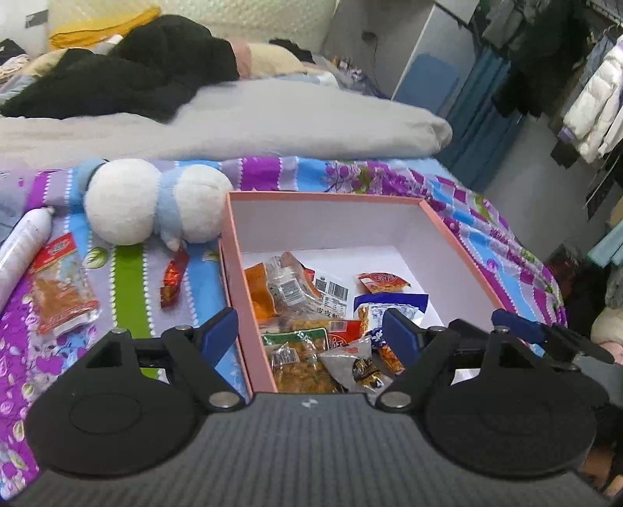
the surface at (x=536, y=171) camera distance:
170 cm
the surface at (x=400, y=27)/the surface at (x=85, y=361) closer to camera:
the surface at (x=85, y=361)
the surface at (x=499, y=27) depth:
95 cm
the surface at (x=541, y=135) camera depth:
158 cm
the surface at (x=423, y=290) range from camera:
50 cm
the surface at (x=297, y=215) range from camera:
42 cm
